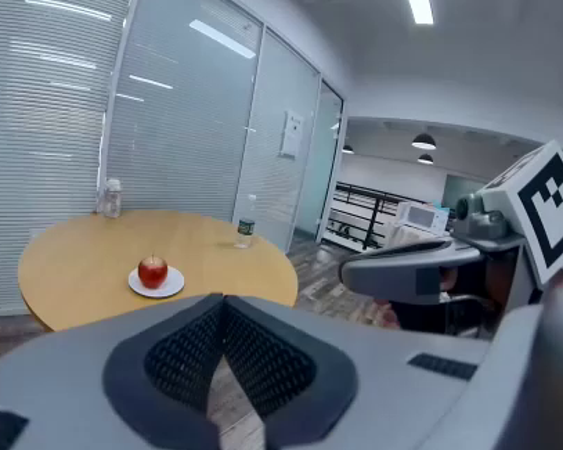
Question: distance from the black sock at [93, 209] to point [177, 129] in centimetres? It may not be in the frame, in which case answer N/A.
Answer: N/A

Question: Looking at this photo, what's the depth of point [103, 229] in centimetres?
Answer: 63.8 centimeters.

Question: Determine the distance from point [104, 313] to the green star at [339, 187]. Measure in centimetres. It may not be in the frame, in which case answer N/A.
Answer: N/A

